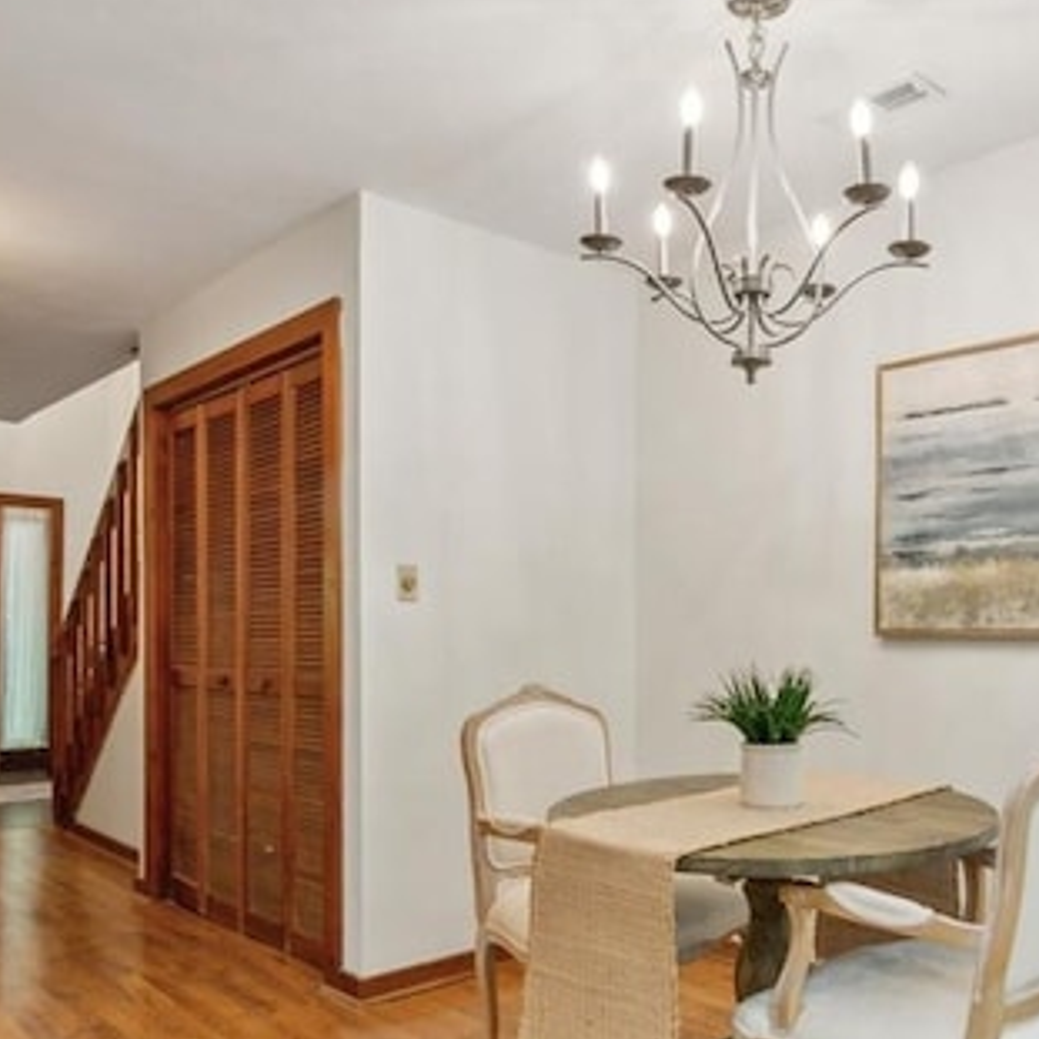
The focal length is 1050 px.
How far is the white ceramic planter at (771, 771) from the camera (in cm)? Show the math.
Edge pixels: (771, 743), (771, 809)
Actual size ≈ 14.1 cm
Size in pixels = 809 - 743 = 66 px
Distance from the camera = focal length · actual size / size in pixels = 1050 · 14.1 / 66 = 224.3 cm
